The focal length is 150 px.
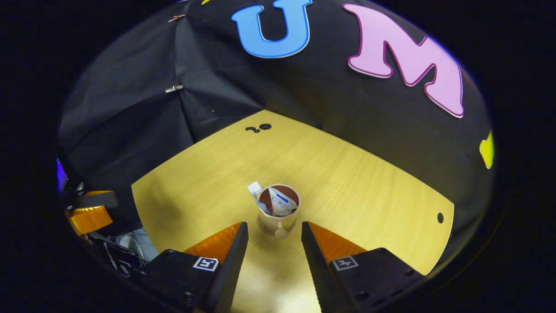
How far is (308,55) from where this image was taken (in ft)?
1.160

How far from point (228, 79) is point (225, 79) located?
0.028 m

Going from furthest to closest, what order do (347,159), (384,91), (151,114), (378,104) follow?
(151,114), (347,159), (378,104), (384,91)

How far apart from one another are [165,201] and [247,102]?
646 millimetres

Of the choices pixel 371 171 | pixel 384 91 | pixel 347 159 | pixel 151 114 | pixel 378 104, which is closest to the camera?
pixel 384 91

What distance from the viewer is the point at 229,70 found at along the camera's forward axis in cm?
62.3

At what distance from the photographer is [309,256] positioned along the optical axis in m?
0.095

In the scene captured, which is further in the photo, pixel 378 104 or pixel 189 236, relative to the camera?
pixel 378 104

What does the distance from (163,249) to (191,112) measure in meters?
0.866

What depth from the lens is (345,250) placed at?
0.260 feet

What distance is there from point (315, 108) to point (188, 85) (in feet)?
2.414

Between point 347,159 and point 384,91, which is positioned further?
point 347,159

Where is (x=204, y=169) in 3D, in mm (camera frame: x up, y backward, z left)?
(-47, -436, 234)

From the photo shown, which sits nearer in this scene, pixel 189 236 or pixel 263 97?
pixel 189 236

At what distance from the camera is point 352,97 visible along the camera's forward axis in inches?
14.98

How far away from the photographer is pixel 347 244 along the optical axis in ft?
0.285

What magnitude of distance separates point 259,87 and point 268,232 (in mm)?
639

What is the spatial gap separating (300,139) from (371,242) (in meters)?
0.455

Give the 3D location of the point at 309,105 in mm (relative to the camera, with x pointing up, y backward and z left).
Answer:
(219, -528, -120)

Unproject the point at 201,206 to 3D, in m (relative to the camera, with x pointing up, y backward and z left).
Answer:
(-0.146, -0.333, 0.198)

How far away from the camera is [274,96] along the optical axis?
608 millimetres

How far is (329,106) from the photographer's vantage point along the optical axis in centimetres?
47.1

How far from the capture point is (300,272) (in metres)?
0.209
